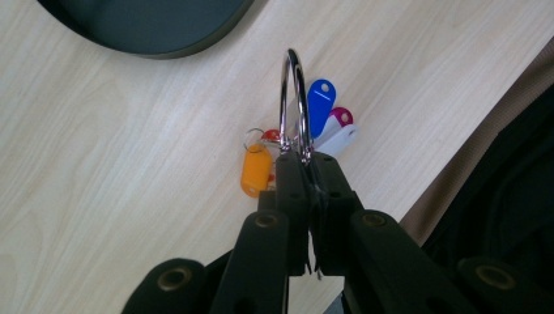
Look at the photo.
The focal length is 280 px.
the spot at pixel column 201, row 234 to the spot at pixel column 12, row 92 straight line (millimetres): 173
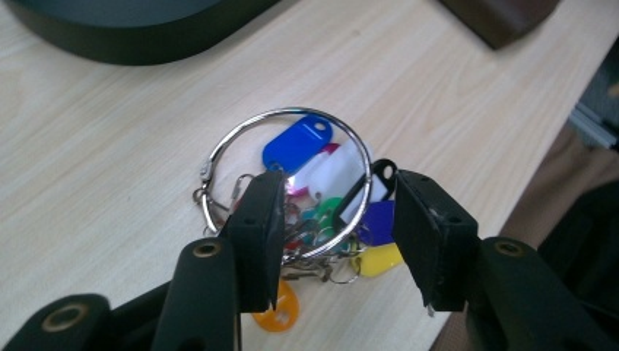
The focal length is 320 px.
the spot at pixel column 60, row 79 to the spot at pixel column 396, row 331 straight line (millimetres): 220
